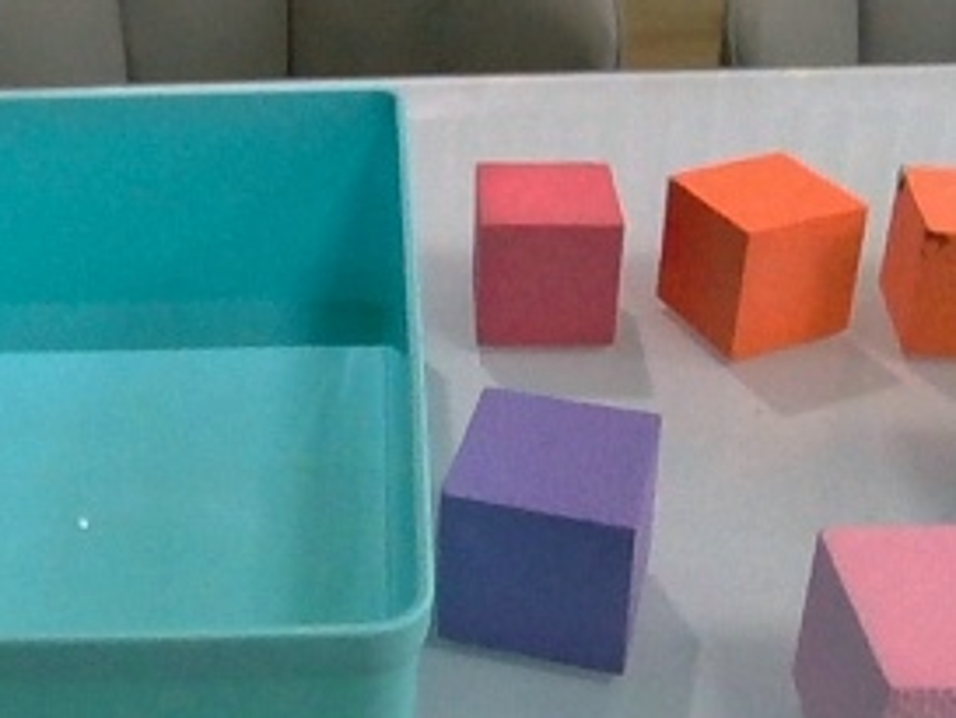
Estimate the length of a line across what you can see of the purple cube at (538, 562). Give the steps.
True size: about 8.0 cm
Edges: (524, 655), (564, 399)
Apparent size = sqrt((564 - 524)^2 + (655 - 399)^2) = 259 px
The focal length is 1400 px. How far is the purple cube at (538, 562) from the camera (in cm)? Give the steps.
Depth = focal length * true size / apparent size = 1400 * 8.0 / 259 = 43.2 cm
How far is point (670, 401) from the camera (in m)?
0.56
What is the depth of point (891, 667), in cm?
34.7
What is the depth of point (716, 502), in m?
0.51
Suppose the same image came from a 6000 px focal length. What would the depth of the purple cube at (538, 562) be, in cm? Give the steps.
Depth = focal length * true size / apparent size = 6000 * 8.0 / 259 = 185.3 cm
